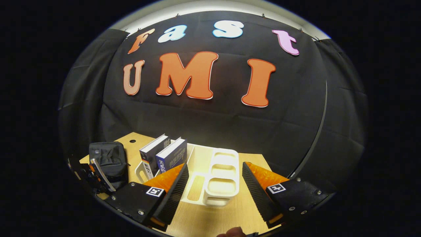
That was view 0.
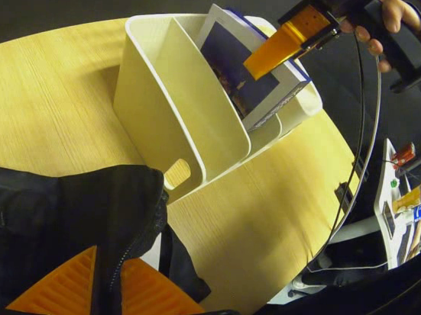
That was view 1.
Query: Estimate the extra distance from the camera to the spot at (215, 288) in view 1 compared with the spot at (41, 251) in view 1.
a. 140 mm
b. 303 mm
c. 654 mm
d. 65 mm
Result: a
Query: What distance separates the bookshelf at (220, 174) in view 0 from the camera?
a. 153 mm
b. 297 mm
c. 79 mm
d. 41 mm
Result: b
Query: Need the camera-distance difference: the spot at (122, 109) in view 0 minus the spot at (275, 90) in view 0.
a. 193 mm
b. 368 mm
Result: a
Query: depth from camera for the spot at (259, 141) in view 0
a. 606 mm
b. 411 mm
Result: a
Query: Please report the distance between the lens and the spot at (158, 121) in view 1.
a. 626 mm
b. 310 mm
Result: b
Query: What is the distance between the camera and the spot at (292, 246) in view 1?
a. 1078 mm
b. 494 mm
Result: b
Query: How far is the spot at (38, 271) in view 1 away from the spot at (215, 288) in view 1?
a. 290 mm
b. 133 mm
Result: a
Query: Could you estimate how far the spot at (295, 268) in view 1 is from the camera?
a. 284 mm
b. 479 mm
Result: b
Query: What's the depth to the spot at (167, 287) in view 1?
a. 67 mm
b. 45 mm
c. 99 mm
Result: c
